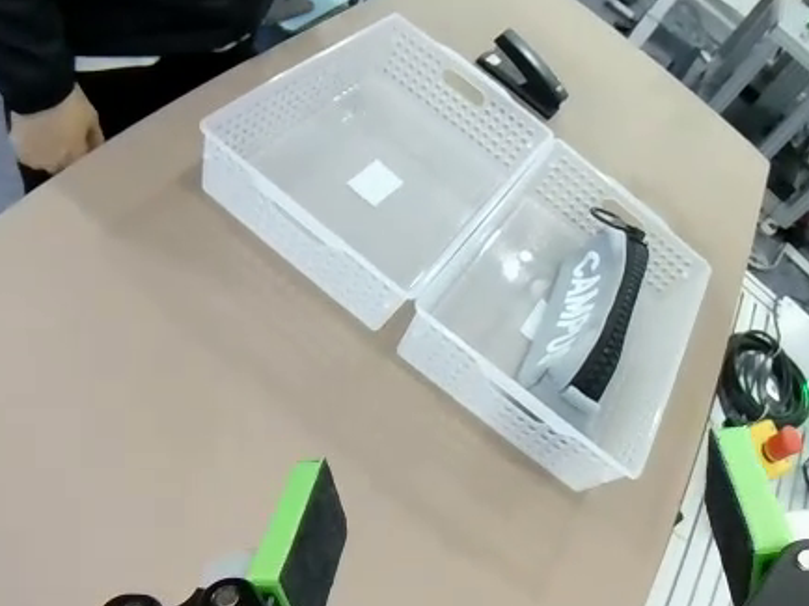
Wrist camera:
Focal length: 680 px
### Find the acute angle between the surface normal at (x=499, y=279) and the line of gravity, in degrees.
0

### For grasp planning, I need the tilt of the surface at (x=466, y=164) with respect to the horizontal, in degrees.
2

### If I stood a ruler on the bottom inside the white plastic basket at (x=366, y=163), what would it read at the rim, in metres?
0.07

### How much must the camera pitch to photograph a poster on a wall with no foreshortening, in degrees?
52

